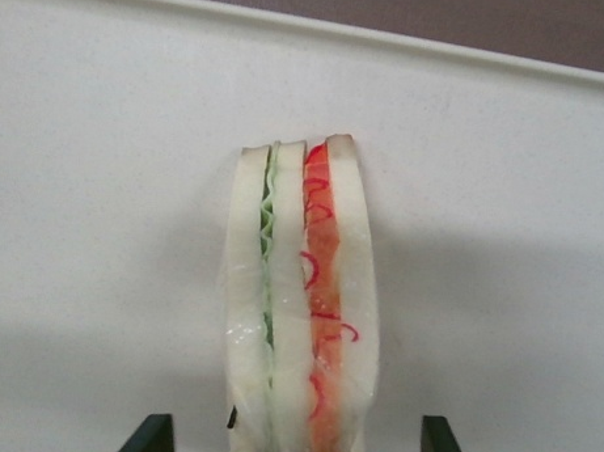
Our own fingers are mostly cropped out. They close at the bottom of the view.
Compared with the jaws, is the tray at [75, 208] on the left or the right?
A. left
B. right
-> A
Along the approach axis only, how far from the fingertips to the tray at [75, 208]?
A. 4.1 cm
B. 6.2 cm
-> B
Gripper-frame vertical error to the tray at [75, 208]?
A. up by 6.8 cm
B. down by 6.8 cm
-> A
